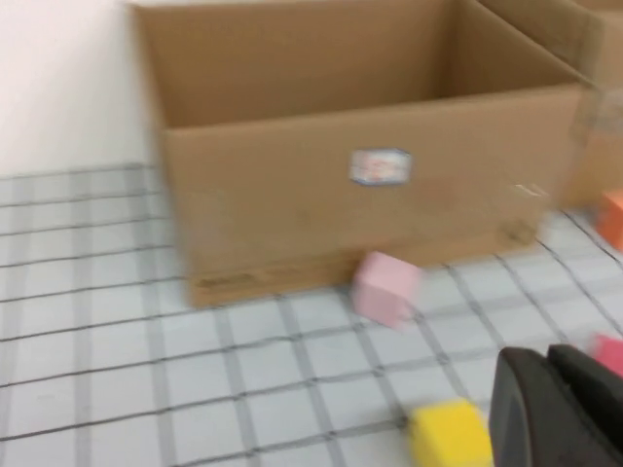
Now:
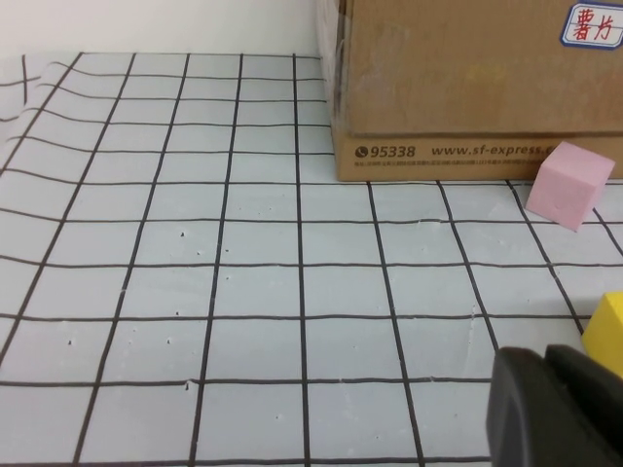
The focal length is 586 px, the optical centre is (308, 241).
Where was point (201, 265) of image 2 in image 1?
[61, 431]
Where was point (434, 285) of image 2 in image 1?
[282, 409]
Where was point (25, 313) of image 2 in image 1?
out of view
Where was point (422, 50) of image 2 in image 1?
[244, 204]
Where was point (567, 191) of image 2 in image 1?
[381, 299]
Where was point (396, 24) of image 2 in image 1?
[217, 189]
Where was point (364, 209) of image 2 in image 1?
[214, 336]
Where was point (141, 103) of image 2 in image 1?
out of view
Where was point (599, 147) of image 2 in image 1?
[404, 251]
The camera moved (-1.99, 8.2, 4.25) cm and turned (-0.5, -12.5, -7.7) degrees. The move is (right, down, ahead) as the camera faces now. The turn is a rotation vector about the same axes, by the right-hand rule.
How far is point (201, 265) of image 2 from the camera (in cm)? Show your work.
Match in image 1: (61, 431)
Lens distortion: small
With the camera's turn undone = (61, 431) rotated by (0.5, 12.5, 7.7) degrees = (180, 389)
Parallax in y = 389 − 265 = 124 px
Pixels from centre = 389 − 241 = 148 px
Depth = (focal length × move down − pixels from centre × move ahead) / parallax = (586 × 8.2 − 148 × 4.25) / 124 = (4805.2 − 629) / 124 = 4176.2 / 124 = 33.7 cm
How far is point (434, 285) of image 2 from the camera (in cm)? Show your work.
Match in image 1: (282, 409)
Lens distortion: small
With the camera's turn undone = (282, 409) rotated by (0.5, 12.5, 7.7) degrees = (388, 409)
Parallax in y = 409 − 285 = 124 px
Pixels from centre = 409 − 241 = 168 px
Depth = (focal length × move down − pixels from centre × move ahead) / parallax = (586 × 8.2 − 168 × 4.25) / 124 = (4805.2 − 714) / 124 = 4091.2 / 124 = 33.0 cm
